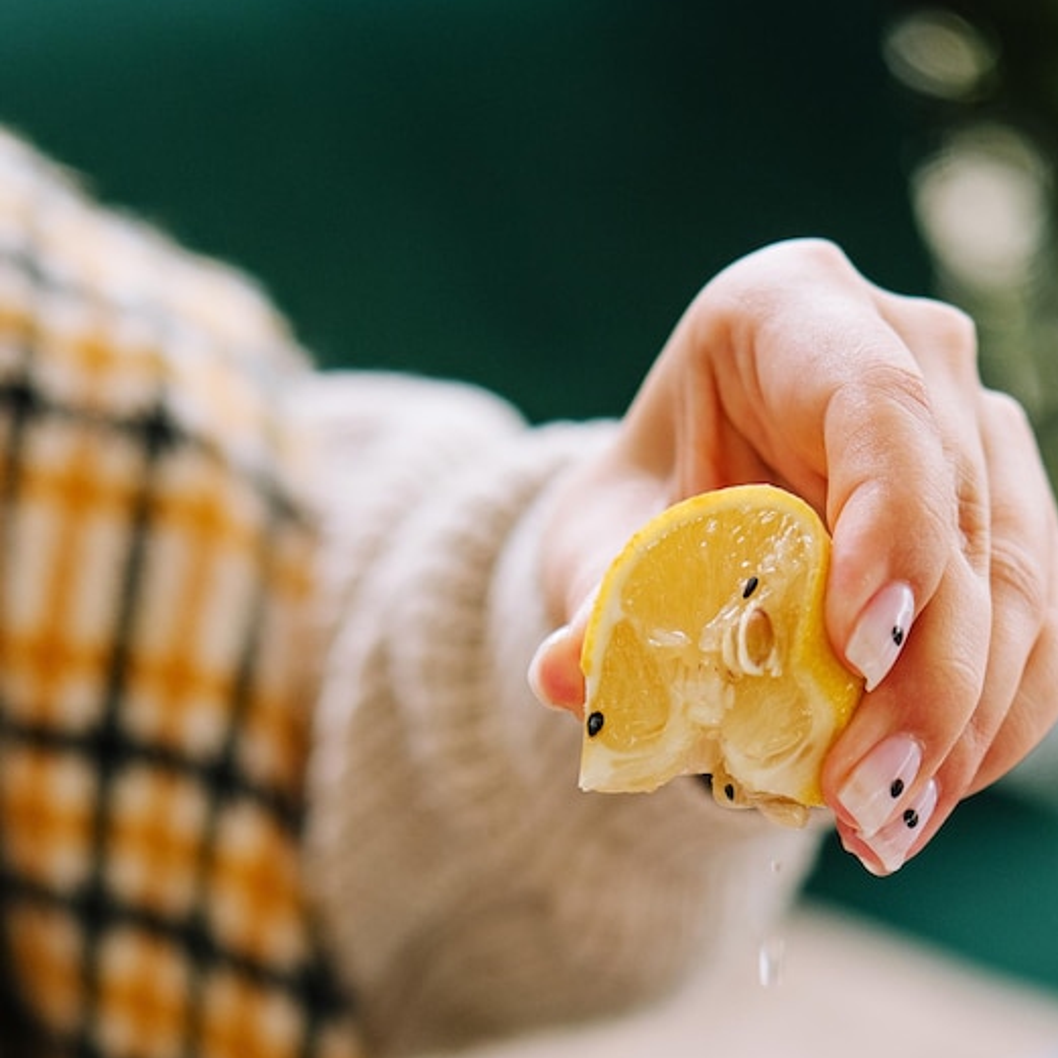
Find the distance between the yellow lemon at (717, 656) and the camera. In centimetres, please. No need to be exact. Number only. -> 43
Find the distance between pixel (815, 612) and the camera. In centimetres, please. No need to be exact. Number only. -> 42
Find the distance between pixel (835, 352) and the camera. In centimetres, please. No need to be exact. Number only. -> 45
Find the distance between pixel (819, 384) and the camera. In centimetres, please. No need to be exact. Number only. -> 45
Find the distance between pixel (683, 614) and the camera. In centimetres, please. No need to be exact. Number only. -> 44
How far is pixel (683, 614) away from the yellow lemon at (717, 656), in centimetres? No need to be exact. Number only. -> 1
